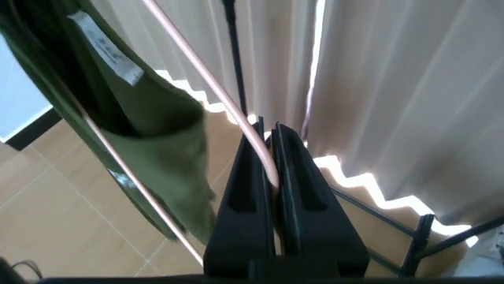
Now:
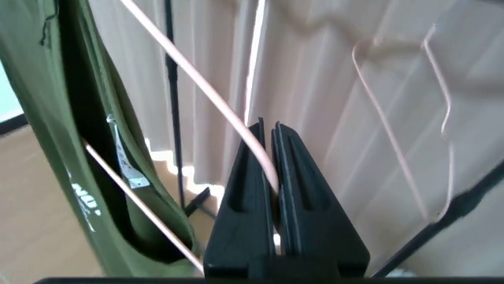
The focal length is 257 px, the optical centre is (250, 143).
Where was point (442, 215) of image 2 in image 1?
out of view
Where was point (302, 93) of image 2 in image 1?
[391, 11]
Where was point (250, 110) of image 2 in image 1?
[320, 43]
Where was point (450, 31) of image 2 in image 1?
out of view
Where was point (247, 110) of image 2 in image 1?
[316, 45]
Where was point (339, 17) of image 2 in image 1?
out of view
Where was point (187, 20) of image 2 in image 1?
out of view
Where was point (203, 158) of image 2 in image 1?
[265, 106]
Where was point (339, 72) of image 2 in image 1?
out of view
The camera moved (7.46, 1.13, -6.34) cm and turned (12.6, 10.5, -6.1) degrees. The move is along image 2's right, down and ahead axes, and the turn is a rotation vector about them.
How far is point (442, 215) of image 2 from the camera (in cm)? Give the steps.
In image 1: out of view, so can't triangulate
Estimated depth ~ 69.6 cm
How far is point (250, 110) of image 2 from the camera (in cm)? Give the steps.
In image 1: (320, 43)
Lens distortion: small
Without the rotation = (320, 43) rotated by (-12.6, -10.5, 6.1) degrees = (275, 111)
Disparity in x = 275 - 250 = 25 px
Pixels from centre = 275 - 250 = 25 px
Depth = (focal length * move right - pixels from centre * move ahead) / disparity = (257 * 7.46 - 25 * (-6.34)) / 25 = (1917.22 - (-158.5)) / 25 = 2075.72 / 25 = 83.0 cm
